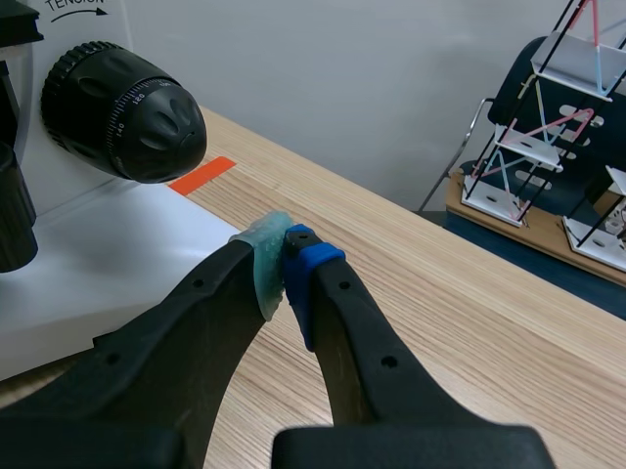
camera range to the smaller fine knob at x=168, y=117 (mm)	162
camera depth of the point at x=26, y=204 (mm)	146
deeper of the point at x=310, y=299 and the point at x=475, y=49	point at x=475, y=49
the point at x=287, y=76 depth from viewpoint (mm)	1109
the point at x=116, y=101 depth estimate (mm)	156
